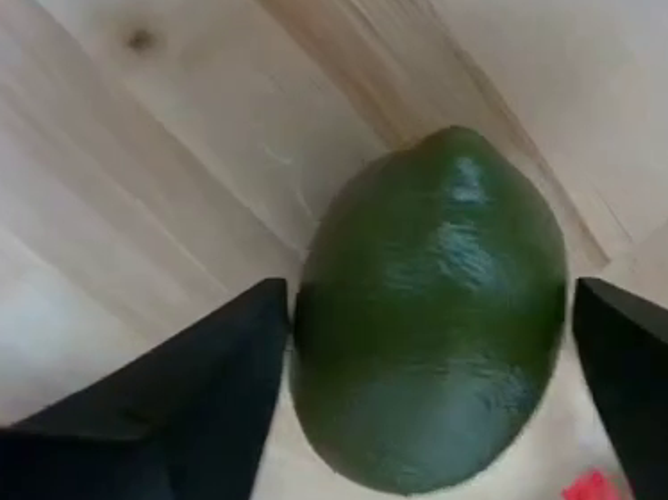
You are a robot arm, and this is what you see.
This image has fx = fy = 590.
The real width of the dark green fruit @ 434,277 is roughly 49 millimetres.
